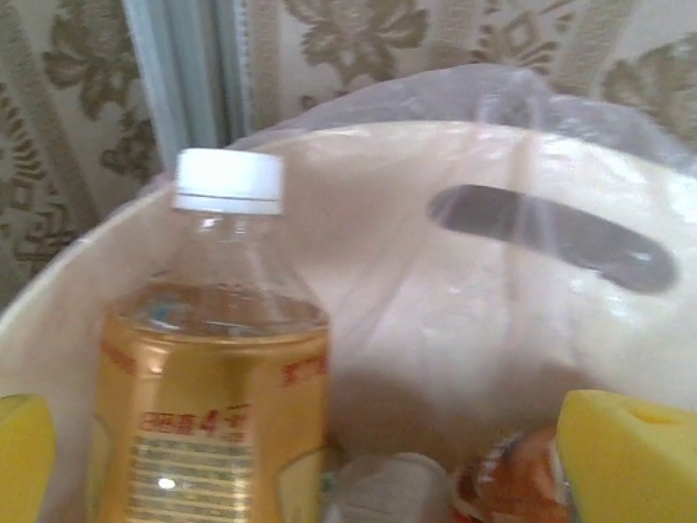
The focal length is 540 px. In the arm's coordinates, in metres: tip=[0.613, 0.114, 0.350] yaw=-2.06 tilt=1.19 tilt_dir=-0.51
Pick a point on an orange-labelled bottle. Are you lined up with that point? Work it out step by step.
Orange-labelled bottle: pixel (209, 400)
Spot straight below the gripper: (297, 506)
Offset right in the picture ≈ -0.021 m
Offset up in the picture ≈ 0.017 m
Picture right, in the arm's axes = (cos(yaw), sin(yaw)) = (cos(-2.06), sin(-2.06)) = (-0.470, -0.883)
Picture up, in the arm's axes = (-sin(yaw), cos(yaw)) = (0.883, -0.470)
Move = offset right * picture right + offset up * picture up = -0.021 * (-0.470, -0.883) + 0.017 * (0.883, -0.470) = (0.025, 0.011) m
New position = tip + move = (0.613, 0.114) + (0.025, 0.011) = (0.638, 0.125) m
Length of the move = sqrt(0.025^2 + 0.011^2) = 0.027 m
Lined up (within 0.02 m)? 0.027 >= 0.02, so no
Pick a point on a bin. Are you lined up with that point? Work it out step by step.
Bin: pixel (401, 146)
Spot straight below the gripper: (297, 506)
Offset right in the picture ≈ 0.036 m
Offset up in the picture ≈ 0.105 m
Picture right, in the arm's axes = (cos(yaw), sin(yaw)) = (cos(-2.06), sin(-2.06)) = (-0.470, -0.883)
Picture up, in the arm's axes = (-sin(yaw), cos(yaw)) = (0.883, -0.470)
Move = offset right * picture right + offset up * picture up = 0.036 * (-0.470, -0.883) + 0.105 * (0.883, -0.470) = (0.076, -0.081) m
New position = tip + move = (0.613, 0.114) + (0.076, -0.081) = (0.689, 0.033) m
Length of the move = sqrt(0.076^2 + (-0.081)^2) = 0.111 m
Lined up (within 0.02 m)? 0.111 >= 0.02, so no
